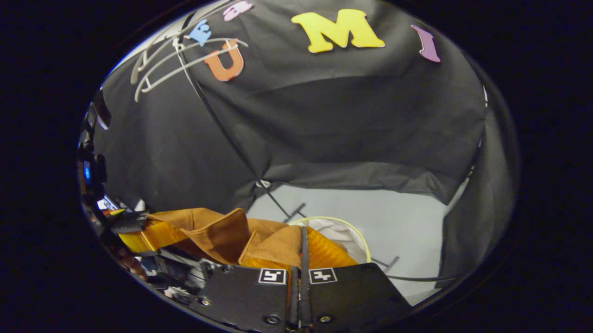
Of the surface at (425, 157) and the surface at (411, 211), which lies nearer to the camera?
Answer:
surface at (425, 157)
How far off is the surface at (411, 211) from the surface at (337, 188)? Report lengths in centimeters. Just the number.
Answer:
63.1
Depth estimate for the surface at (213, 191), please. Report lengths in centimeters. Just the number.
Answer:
114.4
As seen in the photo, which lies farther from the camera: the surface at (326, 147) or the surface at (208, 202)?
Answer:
surface at (208, 202)
